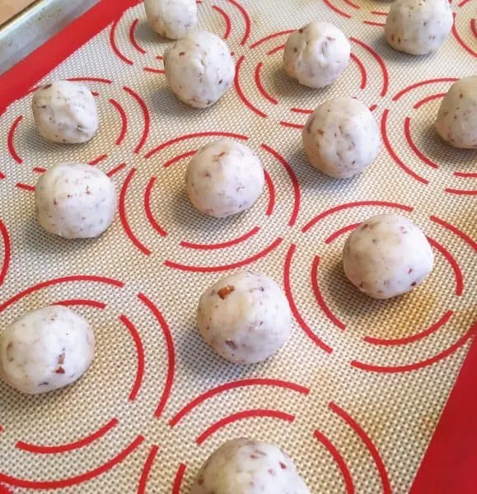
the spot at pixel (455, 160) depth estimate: 13.2 inches
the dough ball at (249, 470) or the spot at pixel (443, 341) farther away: the spot at pixel (443, 341)
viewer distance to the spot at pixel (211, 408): 11.1 inches
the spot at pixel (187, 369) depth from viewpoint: 11.4 inches
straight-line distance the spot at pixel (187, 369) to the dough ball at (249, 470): 2.0 inches
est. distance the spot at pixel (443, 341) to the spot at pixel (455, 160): 3.0 inches
